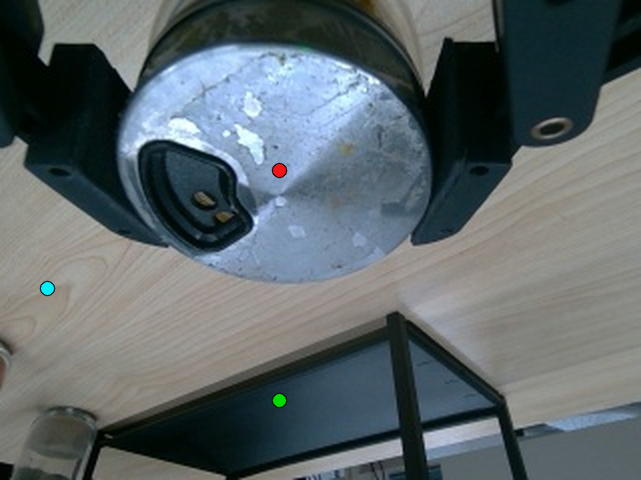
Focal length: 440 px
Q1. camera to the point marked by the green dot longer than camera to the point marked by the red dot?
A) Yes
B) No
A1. A)

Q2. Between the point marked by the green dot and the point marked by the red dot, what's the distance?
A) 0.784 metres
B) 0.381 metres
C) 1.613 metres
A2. B)

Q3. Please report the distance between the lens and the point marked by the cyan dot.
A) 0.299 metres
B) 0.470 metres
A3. A)

